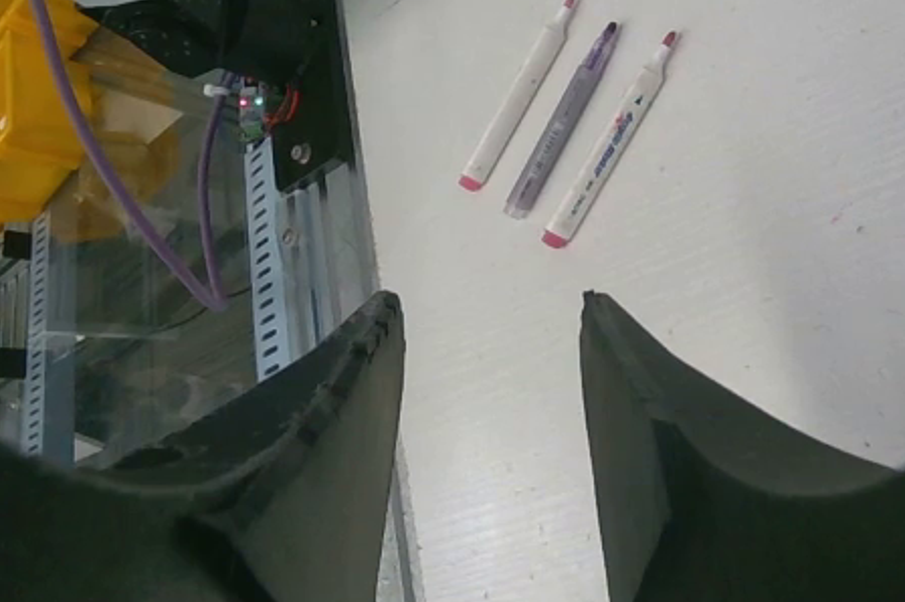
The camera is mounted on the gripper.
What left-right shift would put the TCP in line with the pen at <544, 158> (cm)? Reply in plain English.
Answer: The left-right offset of the pen at <544, 158> with respect to the end effector is 2.2 cm right.
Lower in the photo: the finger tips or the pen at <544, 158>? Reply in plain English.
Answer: The finger tips are lower in the photo.
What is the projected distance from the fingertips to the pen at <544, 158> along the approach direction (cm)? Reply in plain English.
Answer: For the fingertips to be even with the pen at <544, 158>, the arm must advance 18.3 cm.
